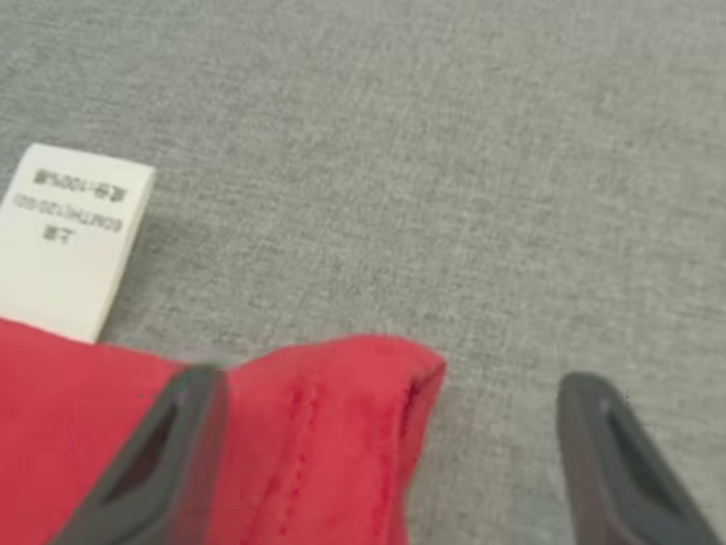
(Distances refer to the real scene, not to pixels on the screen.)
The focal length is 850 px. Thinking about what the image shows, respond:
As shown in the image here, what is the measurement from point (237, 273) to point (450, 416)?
0.154 ft

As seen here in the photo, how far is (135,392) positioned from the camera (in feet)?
0.434

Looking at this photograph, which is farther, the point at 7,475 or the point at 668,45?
the point at 668,45

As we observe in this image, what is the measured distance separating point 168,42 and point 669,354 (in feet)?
0.427

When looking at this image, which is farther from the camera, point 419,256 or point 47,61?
point 47,61

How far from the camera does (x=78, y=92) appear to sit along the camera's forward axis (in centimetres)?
18.6

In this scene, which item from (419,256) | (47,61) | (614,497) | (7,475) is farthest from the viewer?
(47,61)

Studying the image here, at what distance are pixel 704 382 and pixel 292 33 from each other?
0.122 m

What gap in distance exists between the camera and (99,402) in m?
0.131

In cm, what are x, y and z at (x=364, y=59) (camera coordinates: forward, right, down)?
(19.2, 0.1, -4.7)

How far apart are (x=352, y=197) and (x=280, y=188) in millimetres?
14

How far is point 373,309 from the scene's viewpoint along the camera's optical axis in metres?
0.144

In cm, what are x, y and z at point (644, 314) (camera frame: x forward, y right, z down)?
(14.2, 4.8, 0.7)

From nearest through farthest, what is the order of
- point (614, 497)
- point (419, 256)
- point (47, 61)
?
point (614, 497) → point (419, 256) → point (47, 61)

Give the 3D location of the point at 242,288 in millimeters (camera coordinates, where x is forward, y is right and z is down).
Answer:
(148, -21, 3)

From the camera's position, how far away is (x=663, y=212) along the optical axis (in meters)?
0.158

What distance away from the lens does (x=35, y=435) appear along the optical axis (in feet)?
0.422

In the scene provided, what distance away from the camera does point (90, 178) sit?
145 mm

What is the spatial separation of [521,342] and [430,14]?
99mm

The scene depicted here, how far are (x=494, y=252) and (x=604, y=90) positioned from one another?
0.182ft

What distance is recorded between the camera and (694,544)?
76 millimetres

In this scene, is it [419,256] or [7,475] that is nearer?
[7,475]

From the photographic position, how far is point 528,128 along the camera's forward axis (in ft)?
0.573
